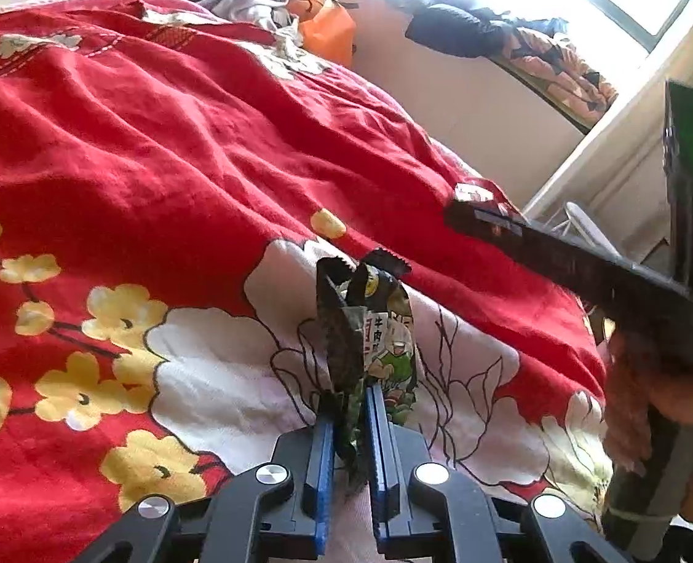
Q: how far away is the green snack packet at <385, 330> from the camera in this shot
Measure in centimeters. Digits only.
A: 12.5
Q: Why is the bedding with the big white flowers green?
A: The bedding with the big white flowers is actually red, not green.
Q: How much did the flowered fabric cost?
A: I can't tell the price of the fabric from a photo.
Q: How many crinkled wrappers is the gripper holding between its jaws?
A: Just one.
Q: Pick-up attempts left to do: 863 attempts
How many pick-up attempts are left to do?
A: 863 attempts
